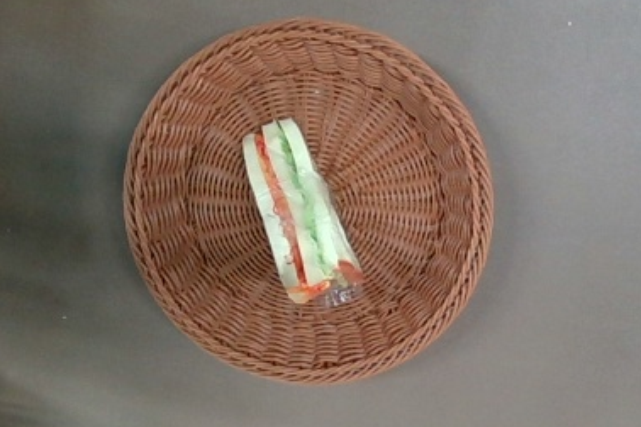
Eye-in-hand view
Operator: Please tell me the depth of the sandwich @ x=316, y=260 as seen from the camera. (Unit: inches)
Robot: About 18.8 in
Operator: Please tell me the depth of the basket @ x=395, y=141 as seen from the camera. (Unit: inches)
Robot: About 21.4 in
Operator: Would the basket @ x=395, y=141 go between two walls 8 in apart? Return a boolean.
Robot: False
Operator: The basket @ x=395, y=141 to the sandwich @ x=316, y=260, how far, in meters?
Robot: About 0.130 m
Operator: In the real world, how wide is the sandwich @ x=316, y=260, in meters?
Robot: About 0.053 m
